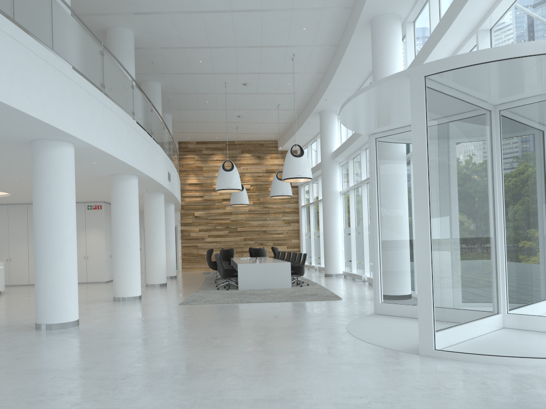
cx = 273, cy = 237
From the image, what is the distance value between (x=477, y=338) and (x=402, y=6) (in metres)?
7.72

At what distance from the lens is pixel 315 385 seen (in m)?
4.24

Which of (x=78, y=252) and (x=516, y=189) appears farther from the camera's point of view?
(x=78, y=252)

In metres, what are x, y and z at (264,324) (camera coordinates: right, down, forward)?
(-0.13, 1.39, 7.52)

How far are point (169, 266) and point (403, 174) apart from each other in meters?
13.1

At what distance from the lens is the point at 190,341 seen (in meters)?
6.36

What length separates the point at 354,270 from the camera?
16.7 meters

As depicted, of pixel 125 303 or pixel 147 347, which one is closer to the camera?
pixel 147 347

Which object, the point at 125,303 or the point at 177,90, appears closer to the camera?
the point at 125,303

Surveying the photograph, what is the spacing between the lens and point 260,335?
21.7 ft

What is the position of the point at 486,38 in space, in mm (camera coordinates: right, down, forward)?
(3011, -2811, 6685)

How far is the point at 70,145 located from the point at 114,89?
2.22 metres

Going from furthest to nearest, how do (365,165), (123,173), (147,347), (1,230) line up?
(1,230) → (365,165) → (123,173) → (147,347)

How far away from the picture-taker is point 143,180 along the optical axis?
12.7m

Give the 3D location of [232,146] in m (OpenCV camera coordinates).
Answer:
(-2.12, -4.74, 24.57)

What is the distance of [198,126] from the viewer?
70.2 feet

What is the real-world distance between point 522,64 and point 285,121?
54.9ft

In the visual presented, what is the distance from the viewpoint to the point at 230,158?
2451 centimetres

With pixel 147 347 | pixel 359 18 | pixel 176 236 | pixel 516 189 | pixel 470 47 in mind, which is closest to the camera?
pixel 516 189

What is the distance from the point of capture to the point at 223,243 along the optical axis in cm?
2444

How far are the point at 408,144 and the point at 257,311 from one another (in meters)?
4.05

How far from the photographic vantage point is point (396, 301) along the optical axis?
7912 millimetres

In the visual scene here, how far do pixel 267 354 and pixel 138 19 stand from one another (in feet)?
30.3
